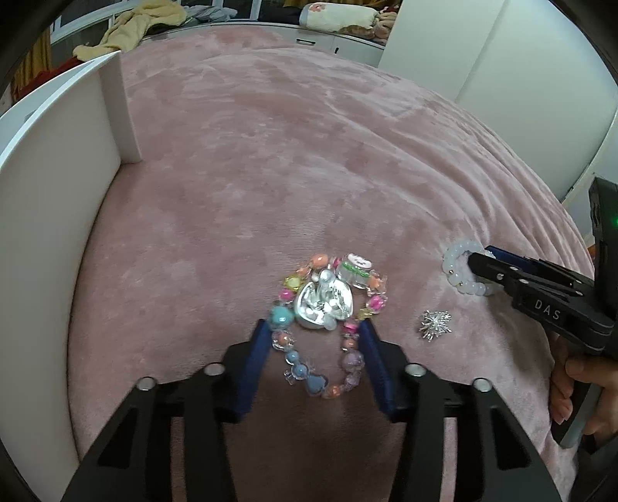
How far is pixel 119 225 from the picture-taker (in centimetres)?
11.2

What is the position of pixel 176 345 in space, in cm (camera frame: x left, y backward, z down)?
(6.4, -9.5, 3.8)

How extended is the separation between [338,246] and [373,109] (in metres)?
0.24

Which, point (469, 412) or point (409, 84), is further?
point (409, 84)

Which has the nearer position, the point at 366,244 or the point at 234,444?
the point at 234,444

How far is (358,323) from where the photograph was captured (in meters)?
0.12

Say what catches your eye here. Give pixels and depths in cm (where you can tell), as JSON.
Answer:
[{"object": "blanket", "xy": [309, 155], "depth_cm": 17.7}, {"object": "silver starburst brooch", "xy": [435, 324], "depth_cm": 12.5}, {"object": "white open box", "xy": [46, 193]}, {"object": "colourful bead bracelet", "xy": [294, 367]}, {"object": "white bracelet", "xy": [458, 270]}]

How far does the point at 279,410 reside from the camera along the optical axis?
0.304ft

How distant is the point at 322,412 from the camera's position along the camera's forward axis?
95mm

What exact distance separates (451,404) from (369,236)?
0.363 feet

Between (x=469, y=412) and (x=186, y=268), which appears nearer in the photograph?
(x=469, y=412)

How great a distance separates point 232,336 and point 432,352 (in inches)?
4.22

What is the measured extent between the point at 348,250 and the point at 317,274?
26 mm

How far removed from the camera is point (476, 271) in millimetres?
152

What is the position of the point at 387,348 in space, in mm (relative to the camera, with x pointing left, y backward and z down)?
(-32, -92, 34)

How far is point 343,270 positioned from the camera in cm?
13.3

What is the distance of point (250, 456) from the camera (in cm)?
7.8

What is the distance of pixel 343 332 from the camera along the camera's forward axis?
0.12m
